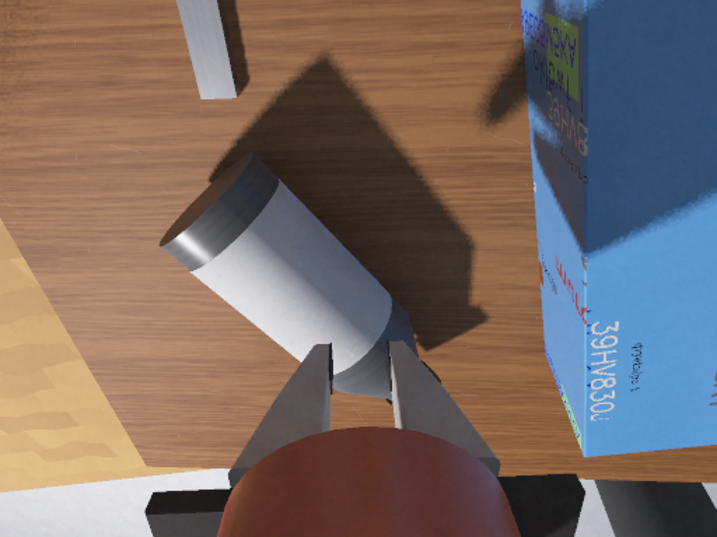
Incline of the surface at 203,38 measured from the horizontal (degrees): 0°
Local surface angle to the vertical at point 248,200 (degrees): 34°
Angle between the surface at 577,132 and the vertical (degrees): 1°
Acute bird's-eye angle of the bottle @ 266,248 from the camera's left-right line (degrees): 51°
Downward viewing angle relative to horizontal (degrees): 54°
